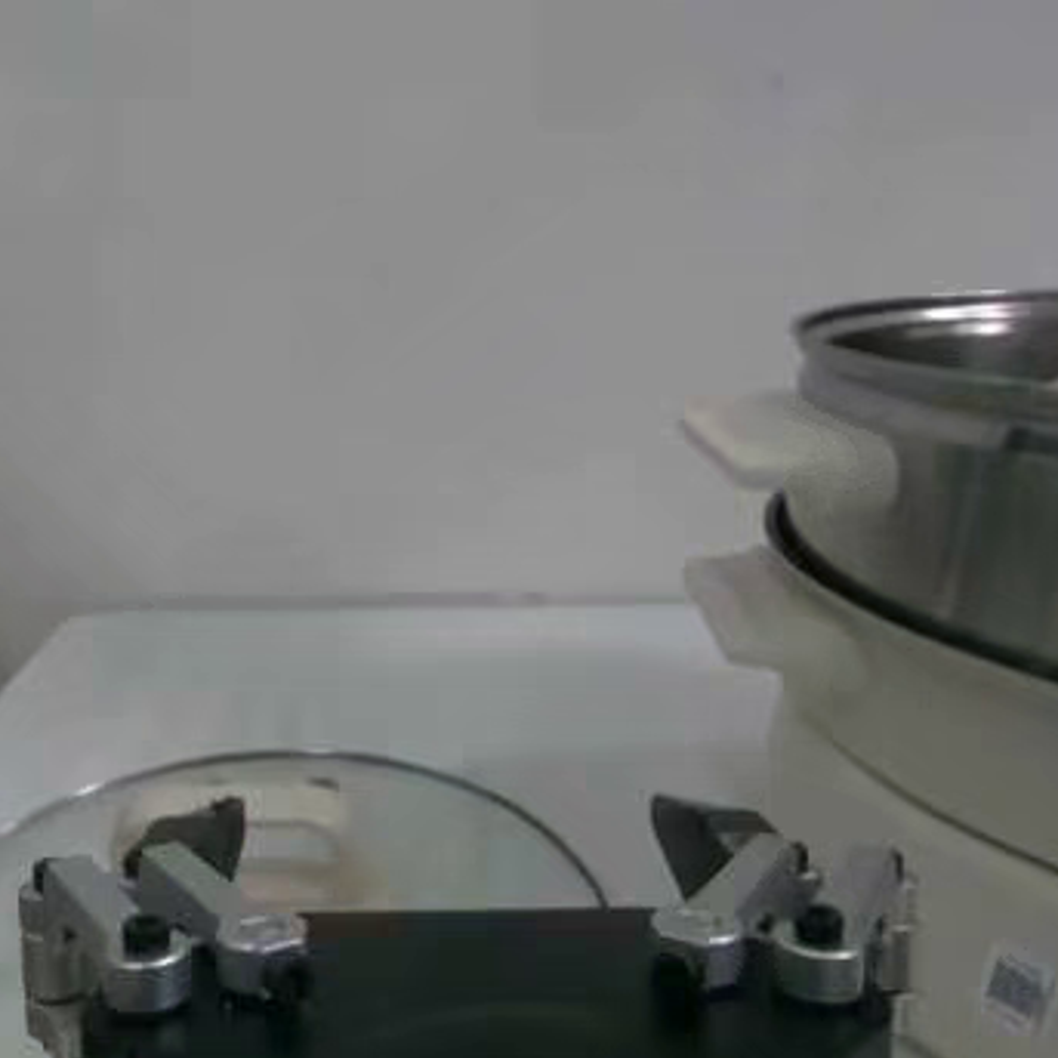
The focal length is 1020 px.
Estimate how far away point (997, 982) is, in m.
0.286
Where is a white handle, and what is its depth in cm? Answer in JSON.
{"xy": [775, 633], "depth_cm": 31.7}
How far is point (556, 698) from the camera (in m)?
0.568
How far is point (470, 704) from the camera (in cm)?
56.3
